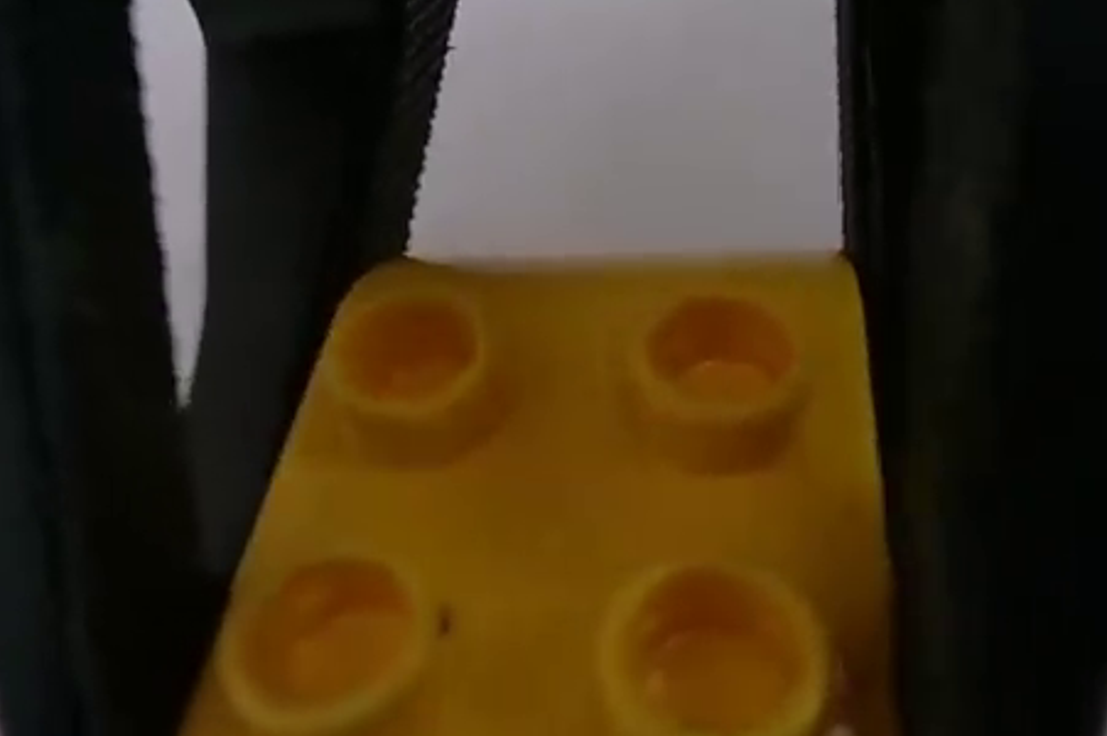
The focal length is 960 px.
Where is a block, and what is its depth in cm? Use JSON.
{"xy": [541, 720], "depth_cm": 4.2}
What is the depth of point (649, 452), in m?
0.050
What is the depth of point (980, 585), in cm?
3.4
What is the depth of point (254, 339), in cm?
6.2
